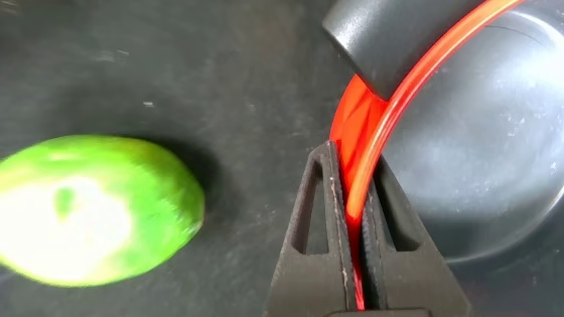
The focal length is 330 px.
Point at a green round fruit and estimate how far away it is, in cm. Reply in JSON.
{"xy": [96, 210], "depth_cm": 12.1}
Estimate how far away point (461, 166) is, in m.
0.168
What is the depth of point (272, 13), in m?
0.156
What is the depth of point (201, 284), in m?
0.195
